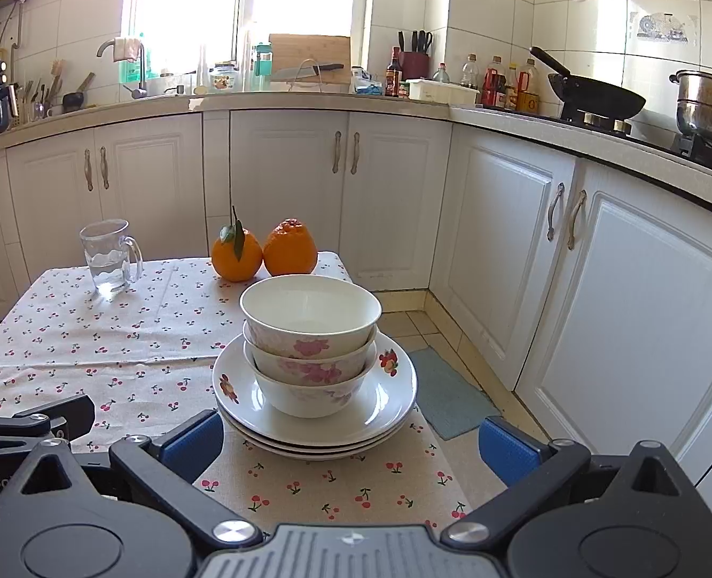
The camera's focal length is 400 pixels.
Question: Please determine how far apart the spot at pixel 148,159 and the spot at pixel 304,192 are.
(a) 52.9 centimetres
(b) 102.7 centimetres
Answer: (a)

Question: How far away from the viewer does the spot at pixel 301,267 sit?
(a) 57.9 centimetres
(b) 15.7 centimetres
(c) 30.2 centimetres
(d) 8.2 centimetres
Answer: (a)

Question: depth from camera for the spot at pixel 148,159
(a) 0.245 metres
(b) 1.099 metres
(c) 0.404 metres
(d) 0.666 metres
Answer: (b)

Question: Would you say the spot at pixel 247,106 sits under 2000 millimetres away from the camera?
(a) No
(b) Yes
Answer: (b)

